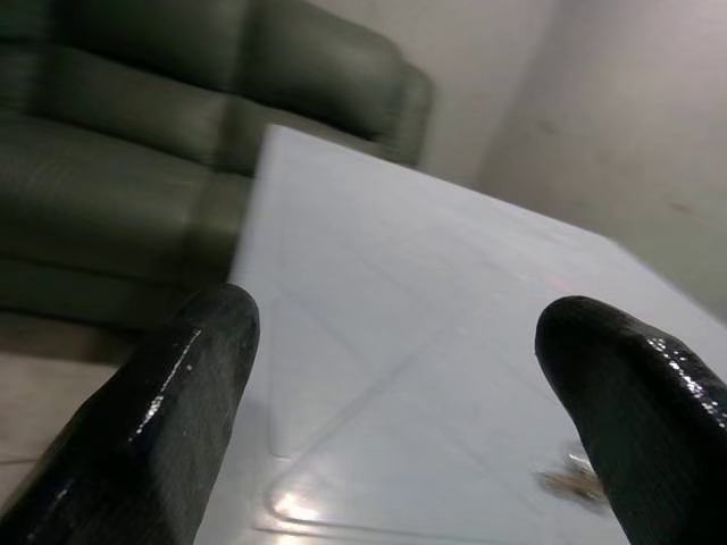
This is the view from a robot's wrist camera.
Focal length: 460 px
[request] Can you estimate how far the keys located at x=575, y=483 is from the spot at pixel x=333, y=262? Roughly is fine.
[reply] approx. 9in
[request] Estimate how far from the lens the spot at pixel x=333, y=262 is. Roughly is fine.
[reply] approx. 16in
[request] Depth reading at the spot at pixel x=226, y=351? Roughly is fine.
[reply] approx. 3in
[request] Find the distance between the keys located at x=575, y=483 and the camera. Roughly is fine.
[reply] approx. 10in
[request] What is the true 3D distance from the spot at pixel x=226, y=351 to the spot at pixel x=241, y=475? Roughly is fine.
[reply] approx. 5in
[request] If you measured from the camera, would the spot at pixel x=315, y=372 or the spot at pixel x=241, y=475 be closer?
[reply] the spot at pixel x=241, y=475
